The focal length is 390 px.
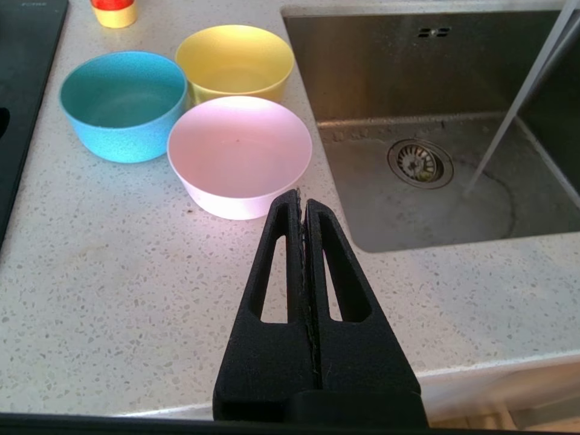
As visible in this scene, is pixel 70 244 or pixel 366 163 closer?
pixel 70 244

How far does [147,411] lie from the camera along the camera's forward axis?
0.25 m

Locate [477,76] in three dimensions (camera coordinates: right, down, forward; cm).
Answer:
(34.1, -26.0, 74.6)

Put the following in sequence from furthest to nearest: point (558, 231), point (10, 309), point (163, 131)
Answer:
point (558, 231) > point (163, 131) > point (10, 309)

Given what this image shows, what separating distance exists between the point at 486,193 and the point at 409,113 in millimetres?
209

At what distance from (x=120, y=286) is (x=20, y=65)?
12.32 inches

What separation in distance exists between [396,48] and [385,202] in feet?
0.83

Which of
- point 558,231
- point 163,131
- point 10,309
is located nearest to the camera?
point 10,309

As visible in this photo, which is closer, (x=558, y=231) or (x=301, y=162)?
(x=301, y=162)

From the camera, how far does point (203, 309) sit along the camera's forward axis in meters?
0.29

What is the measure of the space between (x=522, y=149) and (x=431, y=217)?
0.877 feet

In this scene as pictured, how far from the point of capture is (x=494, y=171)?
74.2 centimetres

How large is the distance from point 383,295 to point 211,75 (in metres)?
0.31

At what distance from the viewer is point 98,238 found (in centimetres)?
31.7

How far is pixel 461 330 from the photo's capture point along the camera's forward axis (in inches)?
12.08

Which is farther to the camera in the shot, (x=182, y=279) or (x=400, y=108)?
(x=400, y=108)

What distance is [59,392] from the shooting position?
0.809ft

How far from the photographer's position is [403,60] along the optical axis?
2.243 feet

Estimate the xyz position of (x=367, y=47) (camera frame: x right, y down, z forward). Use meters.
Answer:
(0.123, -0.277, 0.648)

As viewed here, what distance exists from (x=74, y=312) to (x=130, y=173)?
0.14 meters

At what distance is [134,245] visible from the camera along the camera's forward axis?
1.038 feet

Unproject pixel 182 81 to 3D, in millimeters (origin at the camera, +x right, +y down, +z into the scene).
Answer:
(-102, -128, 360)

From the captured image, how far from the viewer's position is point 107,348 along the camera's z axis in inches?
10.49
